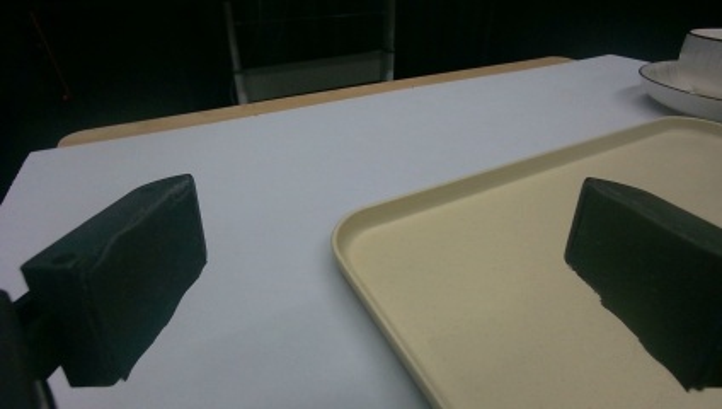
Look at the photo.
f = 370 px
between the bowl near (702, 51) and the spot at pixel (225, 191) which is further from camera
The bowl near (702, 51) is deeper.
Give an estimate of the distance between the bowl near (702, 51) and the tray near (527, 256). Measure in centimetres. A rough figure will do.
That's roughly 43 centimeters.
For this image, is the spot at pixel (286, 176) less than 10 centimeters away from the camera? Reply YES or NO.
NO.
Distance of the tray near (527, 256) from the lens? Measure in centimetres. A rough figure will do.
Around 21 centimeters.
